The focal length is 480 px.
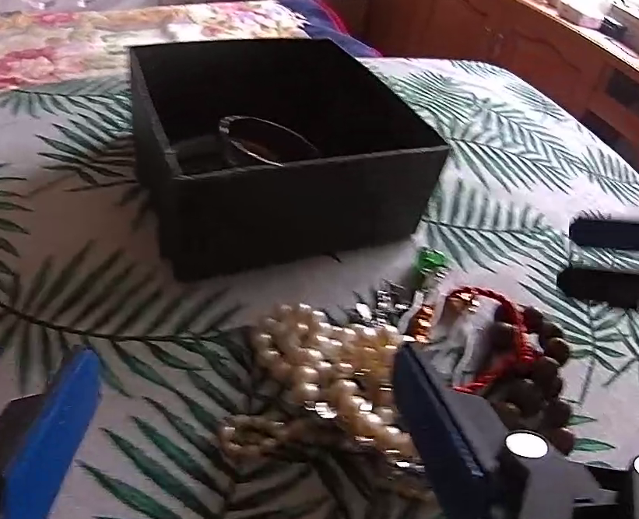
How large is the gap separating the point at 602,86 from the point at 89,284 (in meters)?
1.38

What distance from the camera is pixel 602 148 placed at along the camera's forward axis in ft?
1.30

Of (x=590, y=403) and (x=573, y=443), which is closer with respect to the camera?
(x=573, y=443)

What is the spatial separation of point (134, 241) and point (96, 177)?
5.5cm

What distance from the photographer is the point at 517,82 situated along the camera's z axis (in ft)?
1.54

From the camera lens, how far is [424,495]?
0.501 feet

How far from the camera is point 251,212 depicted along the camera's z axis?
0.594 feet

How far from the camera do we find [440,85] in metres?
0.41

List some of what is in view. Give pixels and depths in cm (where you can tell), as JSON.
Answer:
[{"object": "red cord bracelet", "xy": [489, 319]}, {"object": "floral quilt", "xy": [61, 47], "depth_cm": 95.5}, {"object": "wooden cabinet", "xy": [519, 24], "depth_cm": 127.7}, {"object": "pearl necklace", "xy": [329, 373]}, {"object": "black open box", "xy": [287, 148], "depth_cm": 26.5}]

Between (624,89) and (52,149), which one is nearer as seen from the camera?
(52,149)

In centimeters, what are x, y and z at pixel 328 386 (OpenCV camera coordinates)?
(0.4, 4.2, 15.4)

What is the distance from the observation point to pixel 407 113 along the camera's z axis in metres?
0.23

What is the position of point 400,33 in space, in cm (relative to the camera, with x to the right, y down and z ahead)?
(34.1, -86.9, 171.1)

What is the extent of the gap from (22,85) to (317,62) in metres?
0.82

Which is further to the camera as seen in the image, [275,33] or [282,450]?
[275,33]

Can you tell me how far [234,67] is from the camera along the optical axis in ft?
0.85

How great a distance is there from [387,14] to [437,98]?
159.1cm

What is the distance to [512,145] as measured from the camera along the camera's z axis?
0.35 metres
